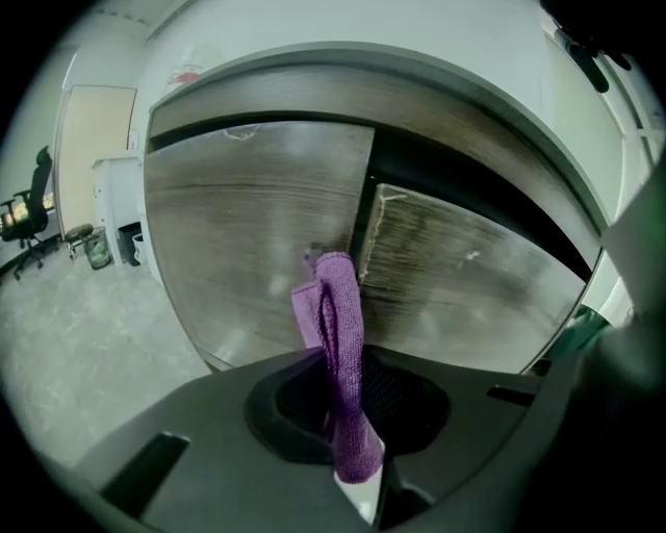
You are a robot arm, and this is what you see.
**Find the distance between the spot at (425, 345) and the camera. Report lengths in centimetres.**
That's 12.4 centimetres.

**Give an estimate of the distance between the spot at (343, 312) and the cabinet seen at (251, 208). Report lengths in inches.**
It comes to 5.3 inches.

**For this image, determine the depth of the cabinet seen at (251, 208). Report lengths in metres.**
I'd estimate 0.141 metres.

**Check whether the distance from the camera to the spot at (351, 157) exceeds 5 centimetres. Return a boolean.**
True

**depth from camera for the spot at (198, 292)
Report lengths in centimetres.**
About 21.4 centimetres from the camera.

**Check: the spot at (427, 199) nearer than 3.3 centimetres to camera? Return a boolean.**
False

